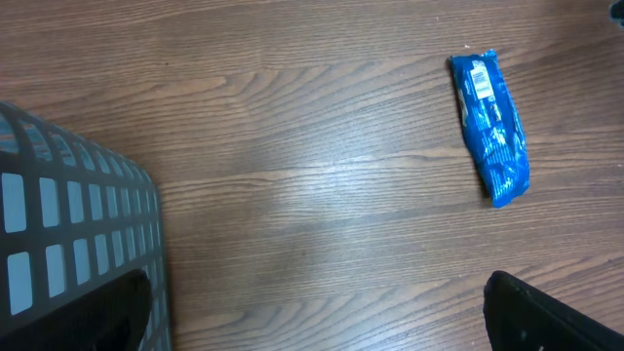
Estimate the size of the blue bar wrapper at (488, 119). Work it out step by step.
Real span ~ 18.3 cm
Endpoints: (470, 55), (512, 198)
Apparent span = sqrt((512 - 470)**2 + (198 - 55)**2) = 149 px
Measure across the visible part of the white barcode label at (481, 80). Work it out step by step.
Real span ~ 4.2 cm
Endpoints: (476, 64), (486, 97)
Apparent span = sqrt((486 - 476)**2 + (97 - 64)**2) = 34 px
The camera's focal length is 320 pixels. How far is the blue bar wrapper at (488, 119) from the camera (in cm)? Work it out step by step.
Depth = focal length * real span / apparent span = 320 * 18.3 / 149 = 39.3 cm
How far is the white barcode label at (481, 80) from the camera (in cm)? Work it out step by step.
Depth = focal length * real span / apparent span = 320 * 4.2 / 34 = 39.5 cm
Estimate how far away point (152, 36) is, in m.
0.390
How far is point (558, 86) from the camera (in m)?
0.416
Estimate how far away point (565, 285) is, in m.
0.401
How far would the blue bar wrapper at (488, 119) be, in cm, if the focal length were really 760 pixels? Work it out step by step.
Depth = focal length * real span / apparent span = 760 * 18.3 / 149 = 93.3 cm
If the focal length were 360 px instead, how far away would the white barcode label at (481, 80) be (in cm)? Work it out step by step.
Depth = focal length * real span / apparent span = 360 * 4.2 / 34 = 44.5 cm
